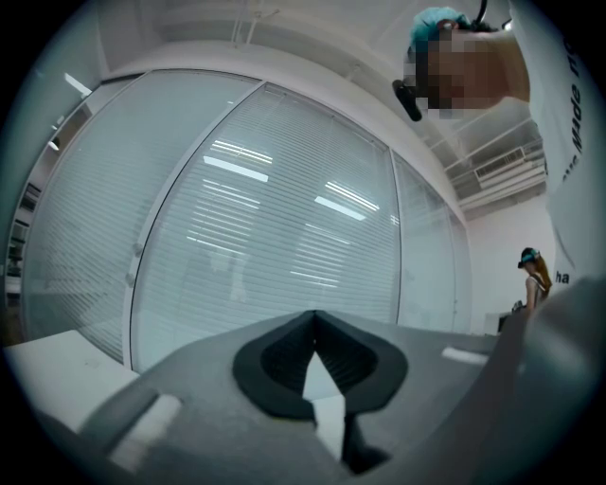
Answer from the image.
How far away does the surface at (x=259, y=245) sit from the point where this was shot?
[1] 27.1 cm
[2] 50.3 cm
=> 2
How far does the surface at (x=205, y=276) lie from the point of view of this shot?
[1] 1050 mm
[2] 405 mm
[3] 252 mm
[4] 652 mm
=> 2
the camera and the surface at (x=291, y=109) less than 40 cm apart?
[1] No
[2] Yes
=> 1
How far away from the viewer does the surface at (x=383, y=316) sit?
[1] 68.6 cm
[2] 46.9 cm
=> 1
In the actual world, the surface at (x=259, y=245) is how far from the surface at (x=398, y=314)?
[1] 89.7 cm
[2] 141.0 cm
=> 1
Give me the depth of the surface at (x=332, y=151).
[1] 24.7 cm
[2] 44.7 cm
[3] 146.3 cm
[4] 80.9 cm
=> 4
